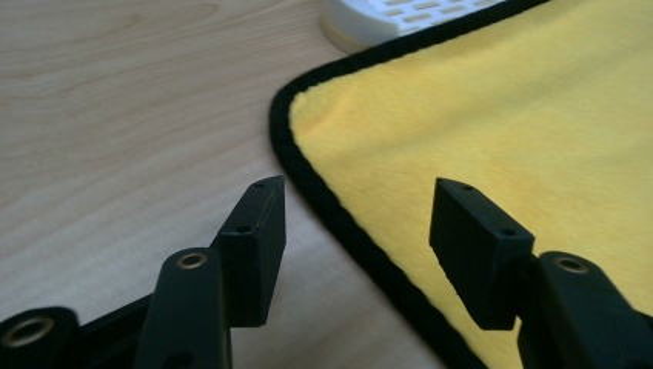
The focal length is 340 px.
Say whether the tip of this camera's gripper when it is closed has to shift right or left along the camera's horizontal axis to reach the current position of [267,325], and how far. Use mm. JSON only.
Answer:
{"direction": "left", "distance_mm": 29}

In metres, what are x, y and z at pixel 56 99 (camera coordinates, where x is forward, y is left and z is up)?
(0.142, 0.116, 0.037)

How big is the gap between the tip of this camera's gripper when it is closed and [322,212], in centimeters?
2.2

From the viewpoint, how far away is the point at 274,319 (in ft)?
0.358

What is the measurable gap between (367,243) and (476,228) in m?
0.056

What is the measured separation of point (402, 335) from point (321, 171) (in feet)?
0.231

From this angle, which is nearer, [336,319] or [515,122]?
[336,319]

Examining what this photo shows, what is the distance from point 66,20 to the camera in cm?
17.0

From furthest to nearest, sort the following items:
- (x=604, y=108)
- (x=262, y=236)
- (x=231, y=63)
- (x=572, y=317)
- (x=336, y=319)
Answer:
(x=604, y=108)
(x=231, y=63)
(x=336, y=319)
(x=262, y=236)
(x=572, y=317)

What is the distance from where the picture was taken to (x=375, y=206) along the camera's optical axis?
0.138 metres

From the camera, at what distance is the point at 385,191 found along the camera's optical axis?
0.143 m

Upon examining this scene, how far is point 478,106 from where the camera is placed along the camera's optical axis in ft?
0.602

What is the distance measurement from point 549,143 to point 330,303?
14.6 cm

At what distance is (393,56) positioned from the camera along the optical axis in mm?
186

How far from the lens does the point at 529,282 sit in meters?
0.068

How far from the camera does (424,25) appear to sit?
0.652 ft

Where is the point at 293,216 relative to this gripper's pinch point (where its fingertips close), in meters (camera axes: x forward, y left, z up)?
(0.017, 0.023, -0.005)

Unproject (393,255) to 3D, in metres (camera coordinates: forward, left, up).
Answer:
(0.127, -0.025, -0.027)

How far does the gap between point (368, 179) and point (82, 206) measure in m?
0.109

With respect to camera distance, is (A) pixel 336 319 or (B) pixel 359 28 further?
(B) pixel 359 28

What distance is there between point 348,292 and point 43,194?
114 mm

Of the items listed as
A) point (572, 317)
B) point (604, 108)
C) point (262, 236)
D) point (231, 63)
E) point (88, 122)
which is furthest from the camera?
point (604, 108)

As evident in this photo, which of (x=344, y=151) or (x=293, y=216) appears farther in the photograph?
(x=344, y=151)

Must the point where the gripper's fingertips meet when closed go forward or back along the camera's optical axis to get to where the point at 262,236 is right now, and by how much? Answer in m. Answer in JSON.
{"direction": "back", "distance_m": 0.039}

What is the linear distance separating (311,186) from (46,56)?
0.458 ft

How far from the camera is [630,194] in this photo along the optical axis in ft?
0.542

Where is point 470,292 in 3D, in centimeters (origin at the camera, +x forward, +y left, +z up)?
(7.8, -3.4, -2.5)
